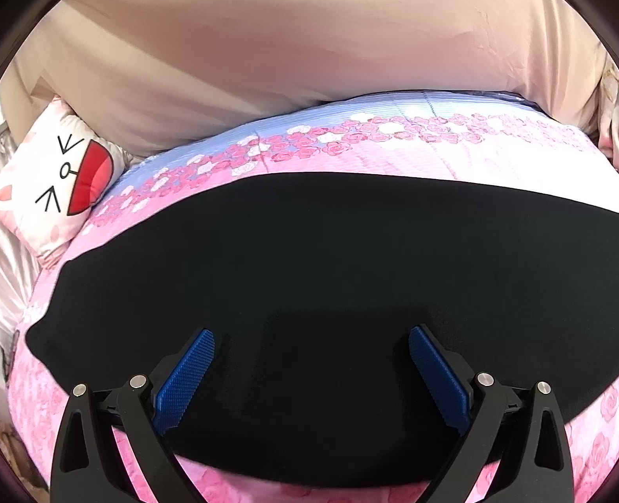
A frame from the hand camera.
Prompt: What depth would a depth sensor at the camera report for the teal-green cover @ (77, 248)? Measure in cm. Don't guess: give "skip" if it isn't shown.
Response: skip

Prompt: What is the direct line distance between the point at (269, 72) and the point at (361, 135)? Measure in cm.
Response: roughly 19.6 centimetres

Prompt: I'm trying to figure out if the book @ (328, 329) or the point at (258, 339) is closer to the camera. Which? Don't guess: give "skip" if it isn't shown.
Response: skip

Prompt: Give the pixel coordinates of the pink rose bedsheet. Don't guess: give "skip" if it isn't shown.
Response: (428, 154)

